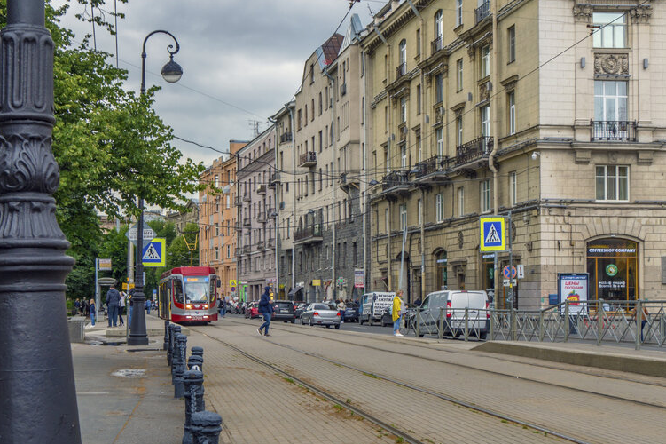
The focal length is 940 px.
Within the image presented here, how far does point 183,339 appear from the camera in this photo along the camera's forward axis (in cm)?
1353

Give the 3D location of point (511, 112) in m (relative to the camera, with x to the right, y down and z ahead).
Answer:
(7.95, -4.88, 41.88)

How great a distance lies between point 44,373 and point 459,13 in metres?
45.4

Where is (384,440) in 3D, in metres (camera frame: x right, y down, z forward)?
(0.53, 2.26, 9.69)

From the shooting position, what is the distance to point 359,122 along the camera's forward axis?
208 ft

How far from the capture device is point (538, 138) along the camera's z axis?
38.5 meters

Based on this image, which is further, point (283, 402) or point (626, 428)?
point (283, 402)

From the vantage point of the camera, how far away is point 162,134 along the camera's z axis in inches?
821

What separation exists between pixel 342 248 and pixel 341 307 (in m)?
11.3

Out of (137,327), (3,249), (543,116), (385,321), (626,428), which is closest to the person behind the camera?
(3,249)

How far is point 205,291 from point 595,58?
74.0 ft

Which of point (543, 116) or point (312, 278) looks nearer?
point (543, 116)

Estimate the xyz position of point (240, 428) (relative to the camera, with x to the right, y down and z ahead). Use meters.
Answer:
(-1.05, 2.35, 10.60)

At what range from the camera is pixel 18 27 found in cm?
442

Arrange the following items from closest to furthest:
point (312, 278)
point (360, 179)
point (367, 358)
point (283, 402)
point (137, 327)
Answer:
1. point (283, 402)
2. point (367, 358)
3. point (137, 327)
4. point (360, 179)
5. point (312, 278)

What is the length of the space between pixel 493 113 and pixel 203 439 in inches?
1570

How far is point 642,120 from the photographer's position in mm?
38990

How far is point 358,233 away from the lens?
208 feet

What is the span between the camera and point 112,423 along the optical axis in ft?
35.2

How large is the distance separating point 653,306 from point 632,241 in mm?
19824

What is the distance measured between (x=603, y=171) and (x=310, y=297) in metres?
39.0

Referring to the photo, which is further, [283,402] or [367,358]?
[367,358]

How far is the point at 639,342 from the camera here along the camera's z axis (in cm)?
2007
